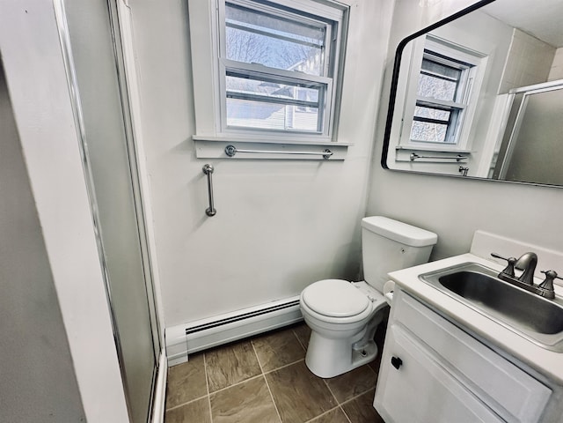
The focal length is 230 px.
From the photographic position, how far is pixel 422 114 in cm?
130

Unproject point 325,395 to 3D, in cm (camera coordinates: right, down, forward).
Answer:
(23, 96, 119)

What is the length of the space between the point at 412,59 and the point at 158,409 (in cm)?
215

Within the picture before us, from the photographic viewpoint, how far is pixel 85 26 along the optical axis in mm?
520

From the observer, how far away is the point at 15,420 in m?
0.30

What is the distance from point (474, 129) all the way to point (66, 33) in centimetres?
146

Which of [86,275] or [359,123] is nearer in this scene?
[86,275]

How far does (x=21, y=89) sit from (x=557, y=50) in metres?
1.46

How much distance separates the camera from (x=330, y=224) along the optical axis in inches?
63.0

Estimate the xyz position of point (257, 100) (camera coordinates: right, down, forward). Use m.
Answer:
(-0.13, -0.62, 1.26)

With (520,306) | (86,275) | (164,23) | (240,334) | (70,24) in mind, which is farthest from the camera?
(240,334)

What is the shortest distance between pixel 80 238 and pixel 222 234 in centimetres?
99

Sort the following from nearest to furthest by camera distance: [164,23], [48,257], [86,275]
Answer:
[48,257]
[86,275]
[164,23]

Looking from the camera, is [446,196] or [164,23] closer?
[164,23]

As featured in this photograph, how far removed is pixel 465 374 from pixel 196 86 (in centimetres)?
149

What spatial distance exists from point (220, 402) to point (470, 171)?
1.65 meters

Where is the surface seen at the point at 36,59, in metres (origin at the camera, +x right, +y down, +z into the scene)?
(-0.28, -0.18, 0.27)

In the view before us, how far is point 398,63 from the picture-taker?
135cm

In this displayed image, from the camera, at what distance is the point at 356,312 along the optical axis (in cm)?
115

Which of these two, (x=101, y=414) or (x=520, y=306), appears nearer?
(x=101, y=414)

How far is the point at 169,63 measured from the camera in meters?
1.04

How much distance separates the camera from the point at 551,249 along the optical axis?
2.86 ft

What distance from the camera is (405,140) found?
1383 millimetres
